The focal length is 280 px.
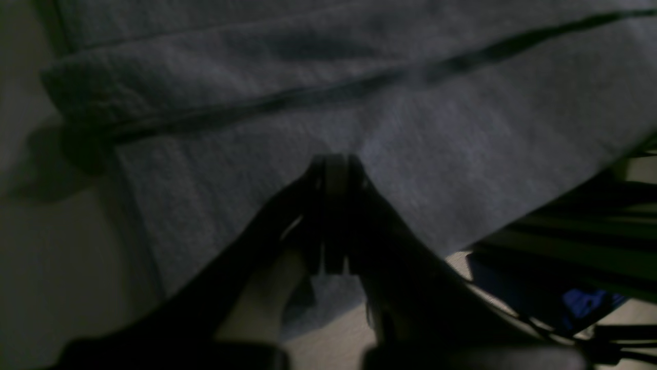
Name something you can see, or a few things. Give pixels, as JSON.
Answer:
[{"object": "grey cloth", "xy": [461, 128]}]

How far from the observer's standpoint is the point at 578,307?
0.161 m
